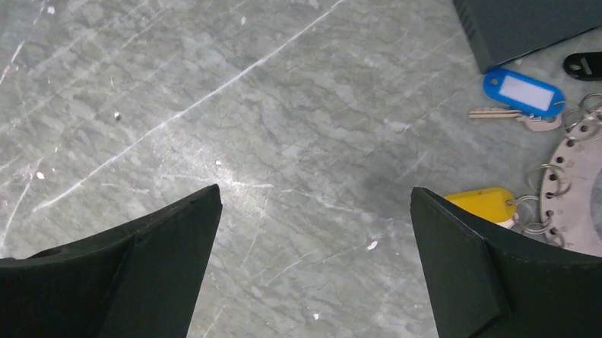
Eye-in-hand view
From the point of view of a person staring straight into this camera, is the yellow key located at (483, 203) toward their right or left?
Left
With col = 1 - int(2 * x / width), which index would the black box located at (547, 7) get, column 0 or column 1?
Column 0
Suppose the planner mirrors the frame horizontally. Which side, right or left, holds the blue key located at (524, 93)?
Left
